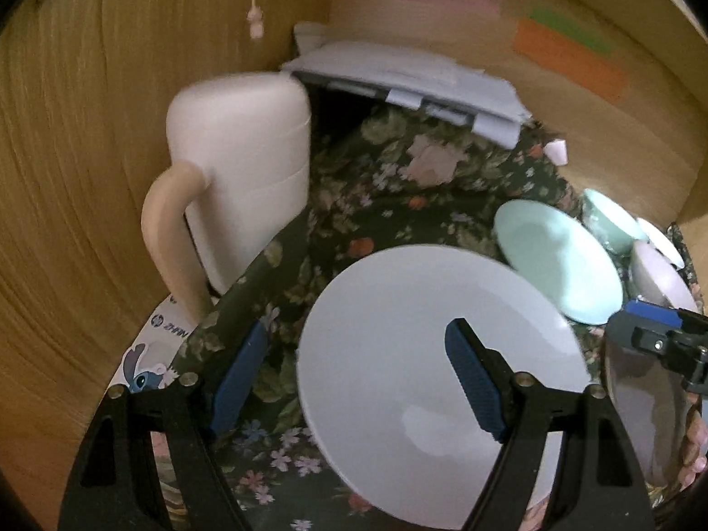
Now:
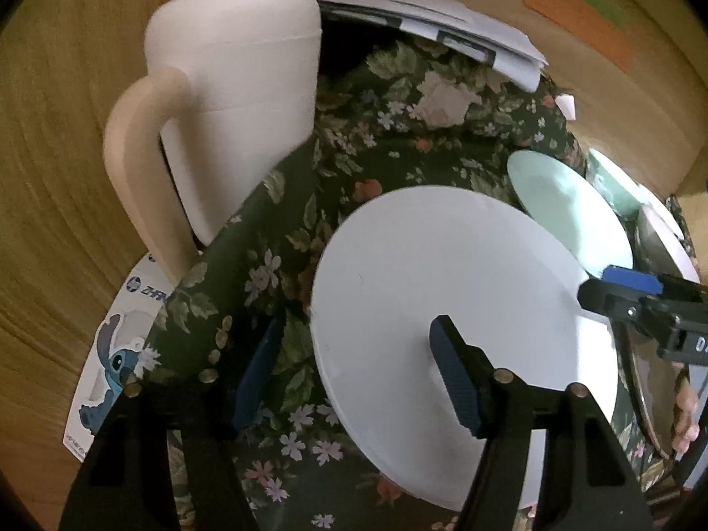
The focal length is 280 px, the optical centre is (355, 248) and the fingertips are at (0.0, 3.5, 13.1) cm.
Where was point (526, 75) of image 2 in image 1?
[505, 134]
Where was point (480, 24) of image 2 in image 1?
[463, 84]
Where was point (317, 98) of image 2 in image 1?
[311, 173]
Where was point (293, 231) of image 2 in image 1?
[290, 287]
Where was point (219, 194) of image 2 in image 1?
[231, 255]
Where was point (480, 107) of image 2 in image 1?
[468, 164]
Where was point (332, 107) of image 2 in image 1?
[331, 170]
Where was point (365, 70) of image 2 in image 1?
[359, 137]
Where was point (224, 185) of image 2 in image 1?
[234, 249]
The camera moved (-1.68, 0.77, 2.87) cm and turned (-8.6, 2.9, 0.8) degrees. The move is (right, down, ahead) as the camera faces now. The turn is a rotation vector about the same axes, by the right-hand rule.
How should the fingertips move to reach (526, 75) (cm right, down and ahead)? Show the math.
Match in image 1: (505, 134)
Lens distortion: too large to triangulate
Depth by eye ≈ 14.7 cm
Right of the camera ≈ 12.5 cm
Down from the camera ≈ -12.6 cm
From the fingertips = (right, down, depth) − fingertips = (12.5, -12.6, 14.7) − (0.0, 3.5, 13.1) = (12.5, -16.1, 1.6) cm
Is that point where the fingertips would close? no
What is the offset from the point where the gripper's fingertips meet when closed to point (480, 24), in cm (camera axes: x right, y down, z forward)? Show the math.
Match in image 1: (463, 84)
Lens distortion: too large to triangulate
Depth by eye ≈ 15.5 cm
Right of the camera ≈ 10.2 cm
Down from the camera ≈ -18.2 cm
From the fingertips = (right, down, depth) − fingertips = (10.2, -18.2, 15.5) − (0.0, 3.5, 13.1) = (10.2, -21.7, 2.4) cm
Is that point where the fingertips would close? no
